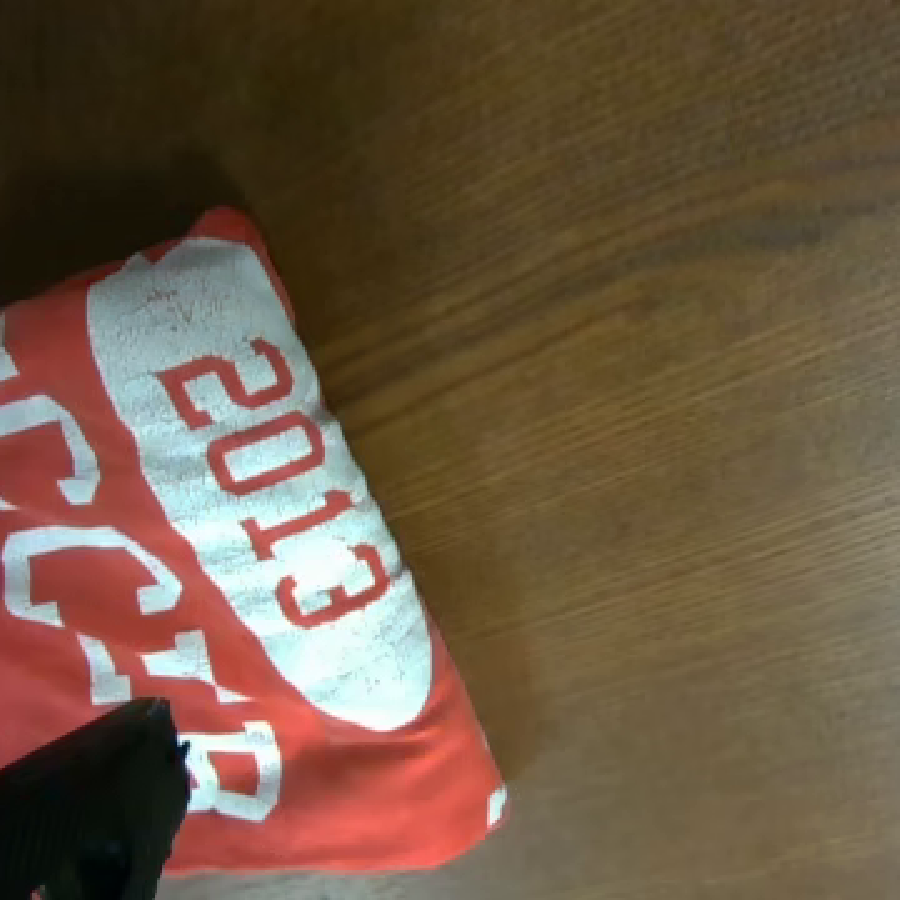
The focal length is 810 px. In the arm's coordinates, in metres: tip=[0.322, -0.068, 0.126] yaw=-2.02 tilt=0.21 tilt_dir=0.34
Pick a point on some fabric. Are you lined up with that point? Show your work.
Fabric: at (78, 536)
Spot straight below the gripper: (635, 439)
Error right in the image ~ -0.139 m
Error up in the image ~ -0.020 m
Image right, in the arm's axes = (cos(yaw), sin(yaw)) = (cos(-2.02), sin(-2.02)) = (-0.434, -0.901)
Image up, in the arm's axes = (-sin(yaw), cos(yaw)) = (0.901, -0.434)
Move = error right * image right + error up * image up = -0.139 * (-0.434, -0.901) + (-0.020) * (0.901, -0.434) = (0.042, 0.134) m
New position = tip + move = (0.322, -0.068) + (0.042, 0.134) = (0.364, 0.066) m
Distance to move = sqrt(0.042**2 + 0.134**2) = 0.140 m
Lined up (within 0.02 m)? 0.140 >= 0.02, so no
